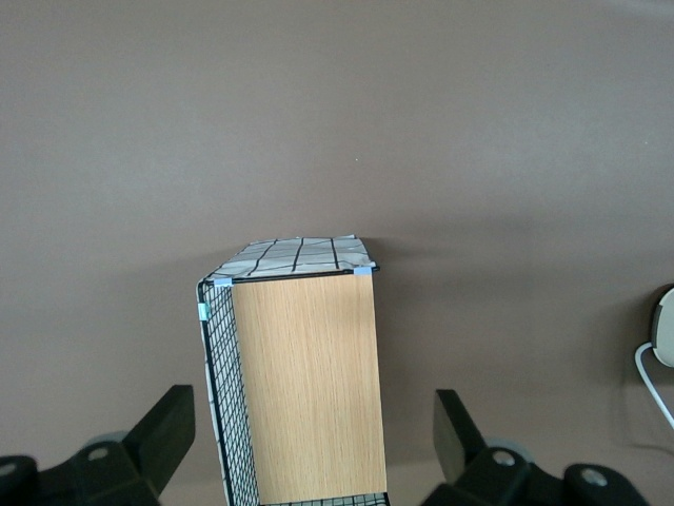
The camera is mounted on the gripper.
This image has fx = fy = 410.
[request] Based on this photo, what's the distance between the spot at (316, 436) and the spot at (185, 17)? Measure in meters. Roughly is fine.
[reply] approximately 0.54 meters
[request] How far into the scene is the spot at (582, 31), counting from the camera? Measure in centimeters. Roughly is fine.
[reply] approximately 54 centimeters
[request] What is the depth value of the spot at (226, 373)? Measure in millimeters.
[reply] approximately 381 millimeters
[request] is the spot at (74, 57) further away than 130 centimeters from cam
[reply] no
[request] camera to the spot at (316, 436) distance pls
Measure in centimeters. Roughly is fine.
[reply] approximately 42 centimeters
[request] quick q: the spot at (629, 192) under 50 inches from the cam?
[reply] yes
